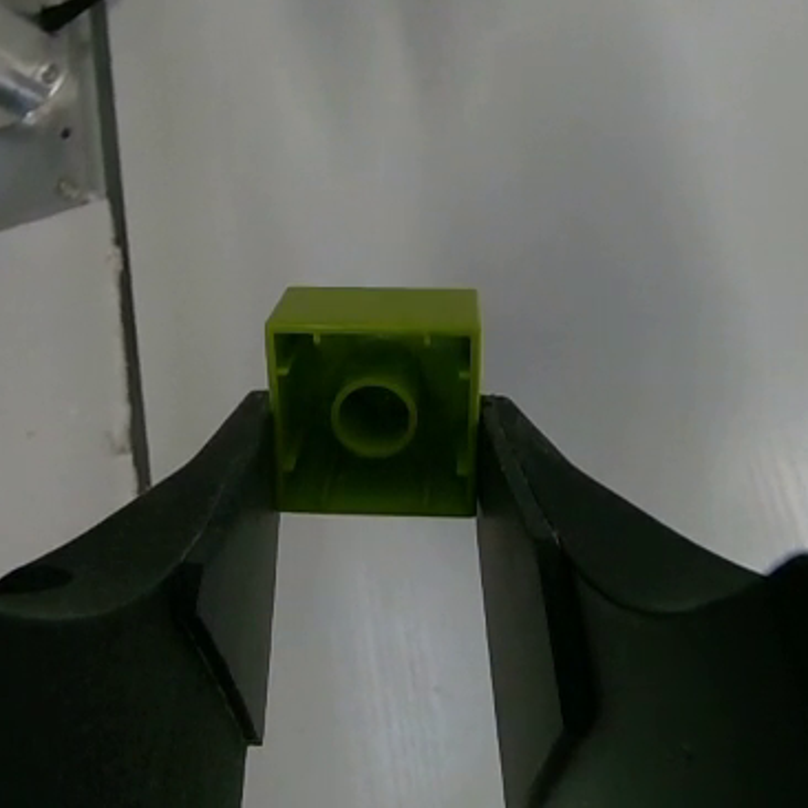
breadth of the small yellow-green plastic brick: 30 mm
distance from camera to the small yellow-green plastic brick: 128 mm
